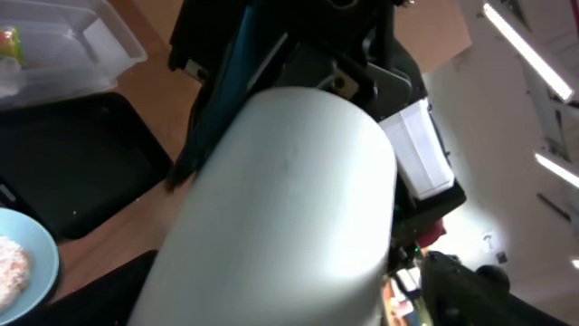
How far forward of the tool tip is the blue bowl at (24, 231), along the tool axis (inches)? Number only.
7.5
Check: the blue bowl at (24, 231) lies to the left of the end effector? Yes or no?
yes
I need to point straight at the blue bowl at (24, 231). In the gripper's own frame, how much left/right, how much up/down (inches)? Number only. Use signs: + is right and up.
-11.9, -5.6
